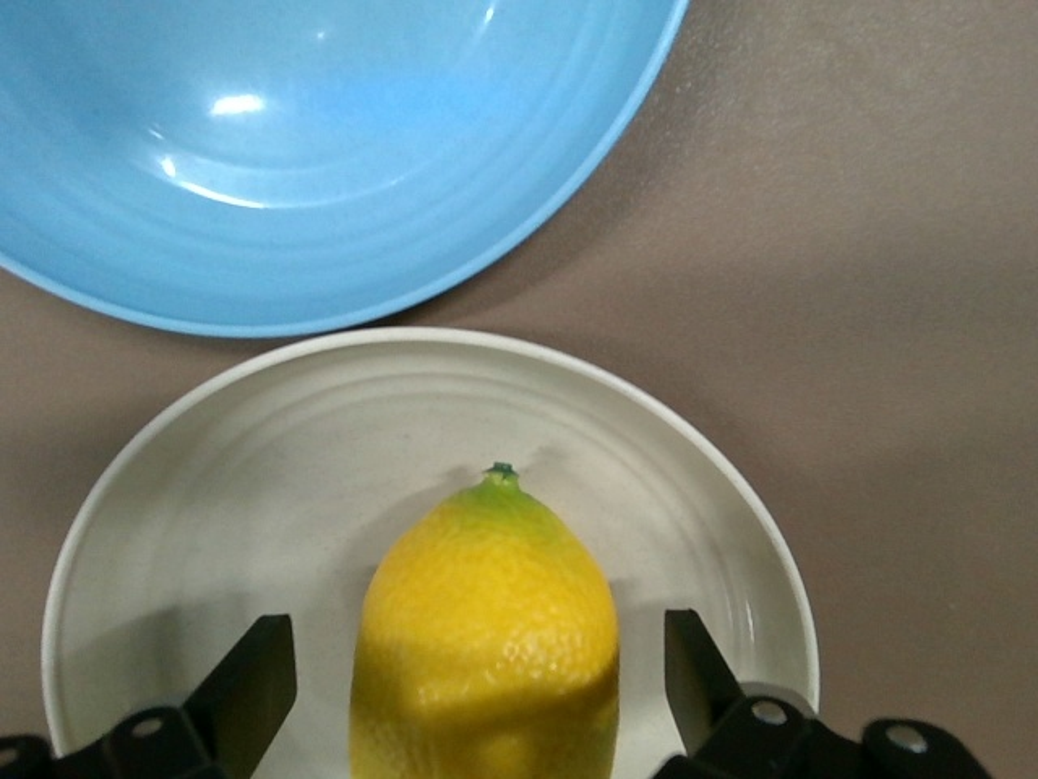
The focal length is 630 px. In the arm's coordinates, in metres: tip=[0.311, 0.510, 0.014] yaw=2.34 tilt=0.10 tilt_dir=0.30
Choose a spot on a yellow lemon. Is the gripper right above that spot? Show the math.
Yellow lemon: at (487, 641)
Where the gripper would land: (481, 620)
Offset right in the image ≈ 0.005 m
Offset up in the image ≈ 0.021 m (as if seen from straight overhead; perspective puts the point's pixel below the landing spot)
Image right, in the arm's axes = (cos(yaw), sin(yaw)) = (cos(2.34), sin(2.34)) = (-0.696, 0.718)
Image up, in the arm's axes = (-sin(yaw), cos(yaw)) = (-0.718, -0.696)
Move = offset right · image right + offset up · image up = 0.005 · (-0.696, 0.718) + 0.021 · (-0.718, -0.696) = (-0.019, -0.011) m
Goal = tip + move = (0.311, 0.510) + (-0.019, -0.011) = (0.292, 0.499) m
Length of the move = √((-0.019)² + (-0.011)²) = 0.022 m
Lined up (within 0.02 m)? 0.022 ≥ 0.02, so no
